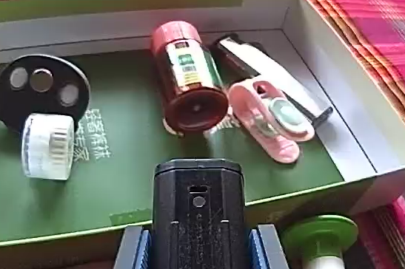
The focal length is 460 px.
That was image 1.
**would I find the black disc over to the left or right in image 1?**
left

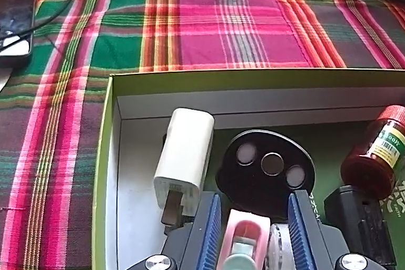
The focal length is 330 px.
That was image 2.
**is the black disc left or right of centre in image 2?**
right

